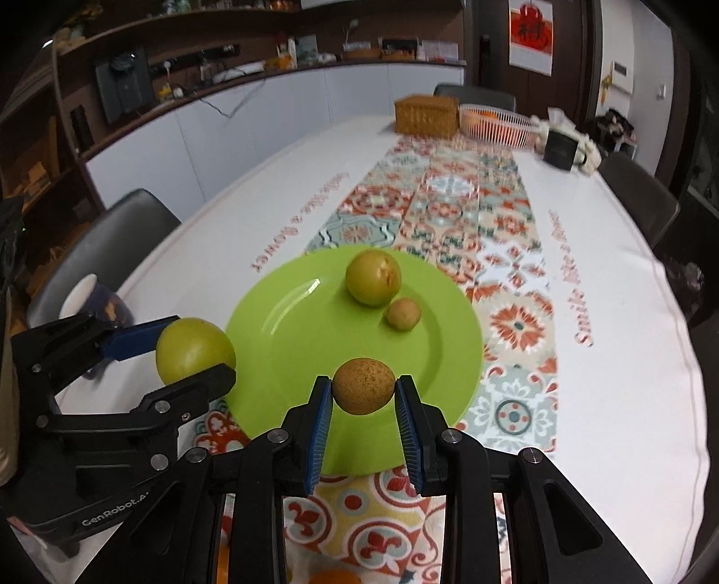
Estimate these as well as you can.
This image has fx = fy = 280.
* **farther object (pixel 331,544 | the plate at 292,342):** the plate at 292,342
* **closer: the large green fruit at 193,348 or pixel 279,343:** the large green fruit at 193,348
* **farthest of pixel 409,425 and pixel 498,318:** pixel 498,318
* **greater camera distance (pixel 319,341, pixel 363,490):** pixel 319,341
* **camera depth of pixel 223,120:** 83.0 centimeters
* **line length the large green fruit at 193,348 to pixel 409,425:** 11.0 centimeters
